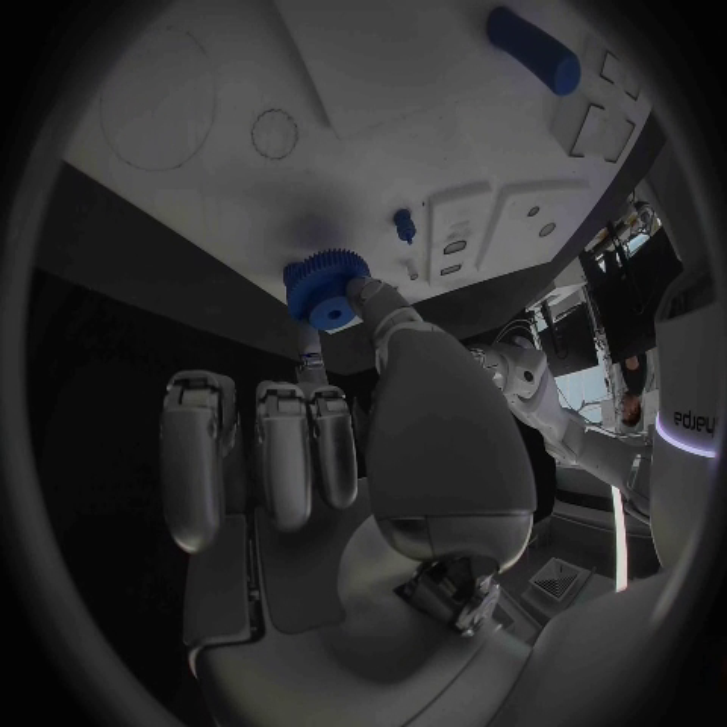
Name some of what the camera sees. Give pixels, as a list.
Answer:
- gear (321, 287)
- board (394, 78)

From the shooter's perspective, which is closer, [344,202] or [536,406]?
[344,202]

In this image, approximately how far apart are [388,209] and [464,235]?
80mm

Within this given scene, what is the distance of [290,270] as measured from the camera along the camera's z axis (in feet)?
0.527

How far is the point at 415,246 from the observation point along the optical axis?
176 mm

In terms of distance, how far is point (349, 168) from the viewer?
0.098 m

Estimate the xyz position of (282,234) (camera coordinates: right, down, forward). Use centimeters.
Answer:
(-5.5, -7.5, 13.1)

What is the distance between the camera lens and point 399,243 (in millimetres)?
170

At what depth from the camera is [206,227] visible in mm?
102

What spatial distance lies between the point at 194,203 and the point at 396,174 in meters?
0.126

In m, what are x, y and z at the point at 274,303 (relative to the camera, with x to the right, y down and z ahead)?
(-0.095, -0.053, 0.217)

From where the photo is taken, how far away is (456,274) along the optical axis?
22.5cm

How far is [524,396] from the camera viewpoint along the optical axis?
296 millimetres

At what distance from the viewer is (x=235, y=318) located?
0.714 feet

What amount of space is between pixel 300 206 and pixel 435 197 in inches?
3.80

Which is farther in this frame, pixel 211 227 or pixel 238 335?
pixel 238 335

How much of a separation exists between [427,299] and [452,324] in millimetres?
184

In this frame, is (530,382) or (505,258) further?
(530,382)
